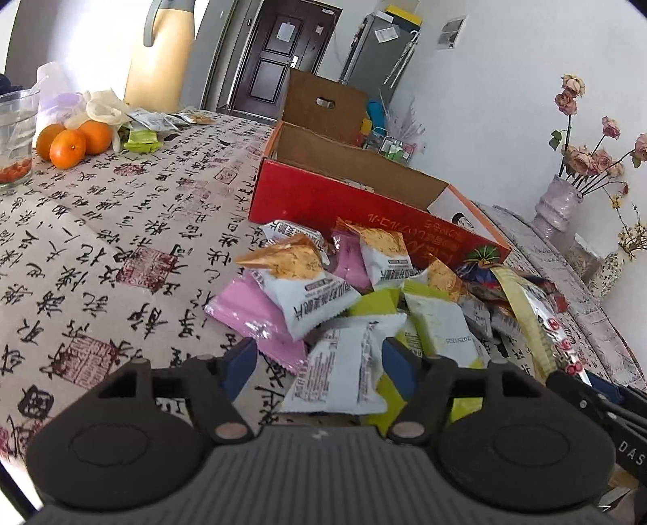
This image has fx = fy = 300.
measured depth of the surface at (342,207): 30 centimetres.
the surface at (468,77) depth value: 150 centimetres.
greater camera distance (the surface at (238,120), the surface at (371,59)): The surface at (371,59).
distance camera to the surface at (304,194): 29 centimetres.
shallower of the surface at (288,187) and the surface at (352,341): The surface at (352,341).
3D dist the surface at (468,77) to the surface at (352,341): 208 centimetres.
